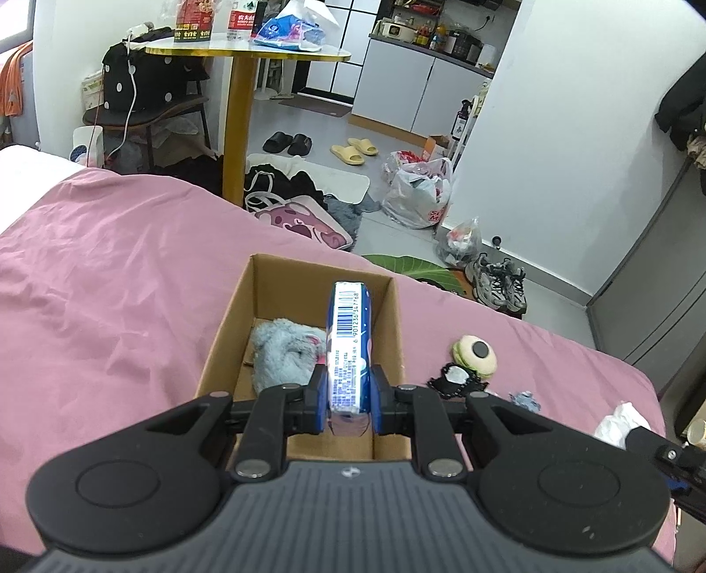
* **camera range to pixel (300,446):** 0.27 m
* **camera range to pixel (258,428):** 0.08 m
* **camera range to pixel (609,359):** 0.44 m
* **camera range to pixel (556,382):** 0.39 m
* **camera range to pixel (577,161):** 0.99 m
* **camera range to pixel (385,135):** 2.19 m
